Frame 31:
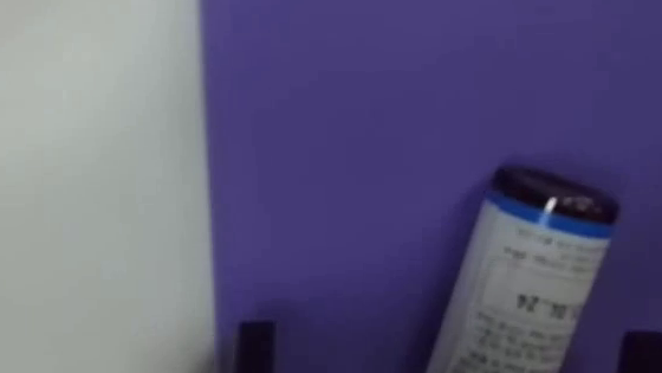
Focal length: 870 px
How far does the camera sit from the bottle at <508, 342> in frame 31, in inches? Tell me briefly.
Somewhere near 6.2in.

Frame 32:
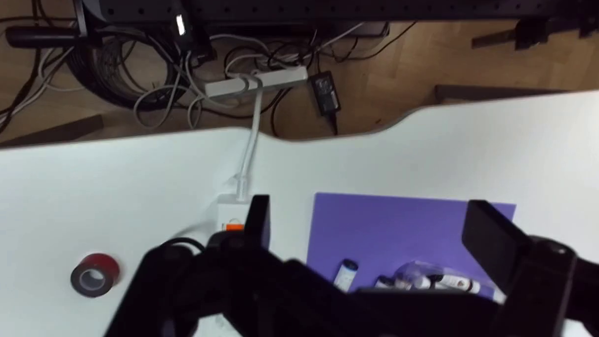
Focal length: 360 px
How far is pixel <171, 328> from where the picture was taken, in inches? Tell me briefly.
Around 3.2in.

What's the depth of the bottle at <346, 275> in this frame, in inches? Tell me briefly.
20.7in from the camera.

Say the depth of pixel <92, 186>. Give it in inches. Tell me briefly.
That's 18.2in.

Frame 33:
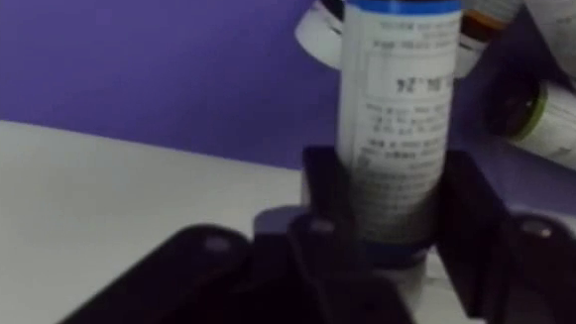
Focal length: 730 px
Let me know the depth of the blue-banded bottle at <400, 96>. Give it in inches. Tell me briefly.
5.8in or so.

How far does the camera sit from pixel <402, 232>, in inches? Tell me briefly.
6.3in from the camera.

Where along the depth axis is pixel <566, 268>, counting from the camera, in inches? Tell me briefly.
Estimated at 4.5in.

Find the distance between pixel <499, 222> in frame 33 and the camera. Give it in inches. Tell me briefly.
Estimated at 5.3in.

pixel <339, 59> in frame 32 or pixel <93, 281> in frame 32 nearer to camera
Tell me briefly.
The nearer one is pixel <93, 281> in frame 32.

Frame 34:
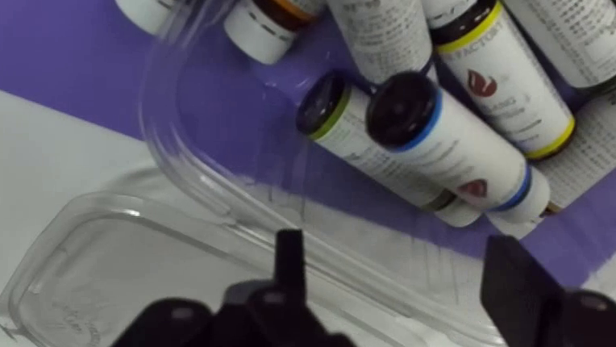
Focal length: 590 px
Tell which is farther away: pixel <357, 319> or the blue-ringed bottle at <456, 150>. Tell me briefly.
That's pixel <357, 319>.

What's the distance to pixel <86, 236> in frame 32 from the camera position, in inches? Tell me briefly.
18.8in or so.

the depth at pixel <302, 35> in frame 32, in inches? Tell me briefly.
It's roughly 44.6in from the lens.

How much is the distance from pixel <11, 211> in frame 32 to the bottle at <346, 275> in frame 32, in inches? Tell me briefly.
17.5in or so.

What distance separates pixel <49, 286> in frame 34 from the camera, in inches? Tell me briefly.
About 10.7in.

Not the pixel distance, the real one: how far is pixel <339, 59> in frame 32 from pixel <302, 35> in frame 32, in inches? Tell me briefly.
Just about 5.8in.

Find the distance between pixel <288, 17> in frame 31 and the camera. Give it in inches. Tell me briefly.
Estimated at 6.4in.

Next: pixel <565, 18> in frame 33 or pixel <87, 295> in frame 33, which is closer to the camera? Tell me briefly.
Pixel <565, 18> in frame 33, it seems.

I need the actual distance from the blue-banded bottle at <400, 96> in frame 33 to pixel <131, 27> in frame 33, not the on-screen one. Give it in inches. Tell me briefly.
The distance is about 4.4in.

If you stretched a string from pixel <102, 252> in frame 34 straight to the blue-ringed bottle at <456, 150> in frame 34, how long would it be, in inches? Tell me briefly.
Approximately 6.5in.

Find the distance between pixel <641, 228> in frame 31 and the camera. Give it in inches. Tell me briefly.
I'd estimate 7.1in.

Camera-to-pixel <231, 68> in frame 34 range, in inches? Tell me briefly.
I'd estimate 8.3in.

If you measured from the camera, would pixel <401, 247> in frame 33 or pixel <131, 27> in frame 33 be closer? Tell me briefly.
Pixel <401, 247> in frame 33 sits closer.

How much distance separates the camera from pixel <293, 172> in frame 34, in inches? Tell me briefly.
Pixel <293, 172> in frame 34 sits about 9.4in away.

